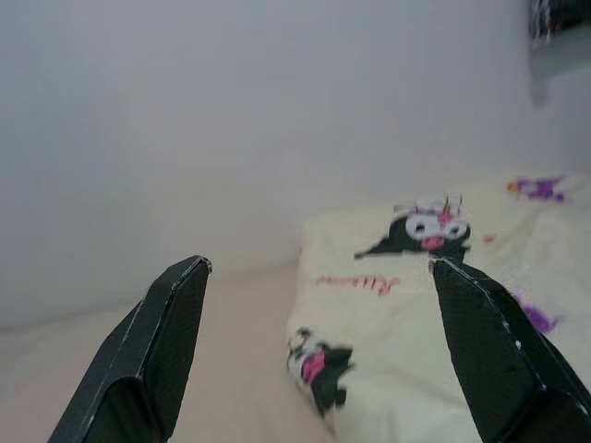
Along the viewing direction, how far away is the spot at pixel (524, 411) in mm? Estimated at 69 millimeters.
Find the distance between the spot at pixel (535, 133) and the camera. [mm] 851 millimeters from the camera.
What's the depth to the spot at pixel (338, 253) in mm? 788 millimeters.
